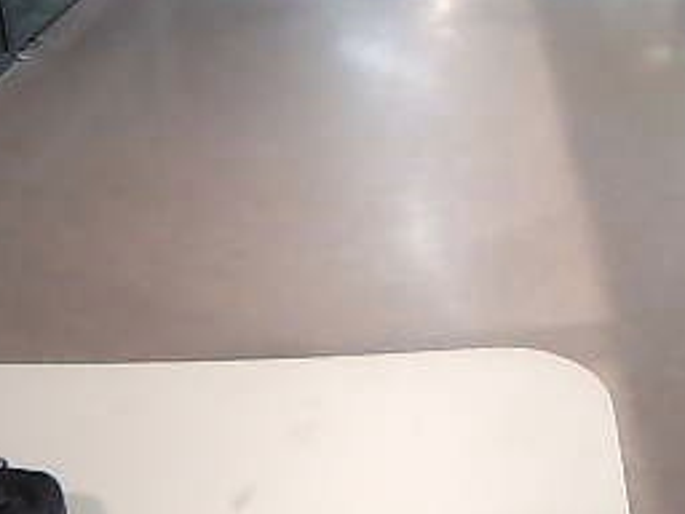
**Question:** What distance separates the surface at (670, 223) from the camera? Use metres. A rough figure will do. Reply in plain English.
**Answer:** The depth is 2.4 m.

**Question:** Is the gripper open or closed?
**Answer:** It can't be told, because the gripper's jaws aren't clearly in view.

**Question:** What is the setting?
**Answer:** indoors, above a smooth, shiny floor

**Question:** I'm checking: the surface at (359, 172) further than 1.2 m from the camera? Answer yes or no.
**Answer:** yes

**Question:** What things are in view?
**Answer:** white rounded-corner surface, brownish-grey floor, black object at the lower left edge, dark structure at the top left

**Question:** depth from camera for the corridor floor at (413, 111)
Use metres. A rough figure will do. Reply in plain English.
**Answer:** I'd say 3.1 m.

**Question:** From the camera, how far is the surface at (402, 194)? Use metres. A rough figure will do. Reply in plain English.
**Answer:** Maybe 2.6 m.

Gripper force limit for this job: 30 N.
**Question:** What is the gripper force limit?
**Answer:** The gripper force limit is 30 N.

